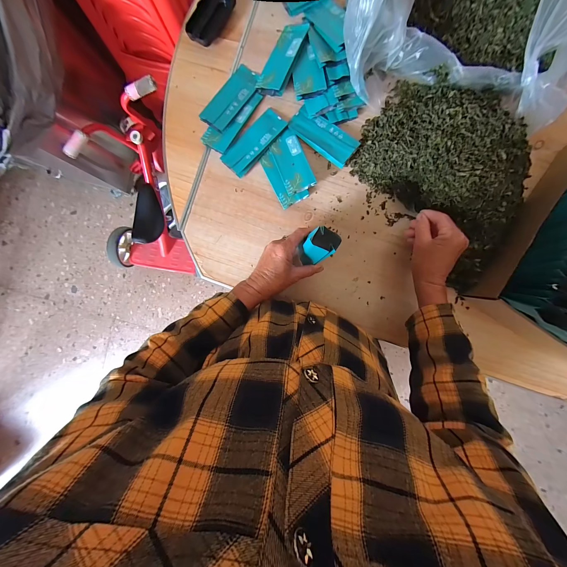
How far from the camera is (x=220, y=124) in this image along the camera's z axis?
44.4 cm

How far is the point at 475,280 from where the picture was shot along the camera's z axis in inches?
16.34

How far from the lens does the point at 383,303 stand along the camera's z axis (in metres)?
0.452

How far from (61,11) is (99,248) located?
35.68 inches

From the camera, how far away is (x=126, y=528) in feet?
0.400

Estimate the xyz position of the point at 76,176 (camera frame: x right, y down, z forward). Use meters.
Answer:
(-0.995, -0.516, 1.153)

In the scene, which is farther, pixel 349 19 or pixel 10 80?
pixel 10 80

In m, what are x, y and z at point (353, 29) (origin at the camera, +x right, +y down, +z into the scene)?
(0.101, -0.367, 0.347)

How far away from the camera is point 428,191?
39.2 cm

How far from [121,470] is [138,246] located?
1131 mm

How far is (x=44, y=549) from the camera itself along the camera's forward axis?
11.4cm

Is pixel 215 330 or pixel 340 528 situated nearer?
pixel 340 528

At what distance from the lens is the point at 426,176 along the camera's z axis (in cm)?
38.6

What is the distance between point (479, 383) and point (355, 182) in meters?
0.365

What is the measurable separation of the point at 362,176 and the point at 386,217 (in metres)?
0.090

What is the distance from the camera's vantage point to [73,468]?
13.8 cm

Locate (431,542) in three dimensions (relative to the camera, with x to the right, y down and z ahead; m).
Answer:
(0.081, 0.141, 0.130)

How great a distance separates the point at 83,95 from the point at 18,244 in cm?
88.0

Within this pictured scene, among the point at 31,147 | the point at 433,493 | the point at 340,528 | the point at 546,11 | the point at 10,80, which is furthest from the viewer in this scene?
the point at 31,147

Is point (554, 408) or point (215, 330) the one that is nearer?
point (215, 330)

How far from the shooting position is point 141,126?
824 mm

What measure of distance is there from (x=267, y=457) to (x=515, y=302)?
40.0 centimetres

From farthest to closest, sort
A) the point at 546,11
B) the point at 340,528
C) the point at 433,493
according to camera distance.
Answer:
the point at 546,11
the point at 433,493
the point at 340,528
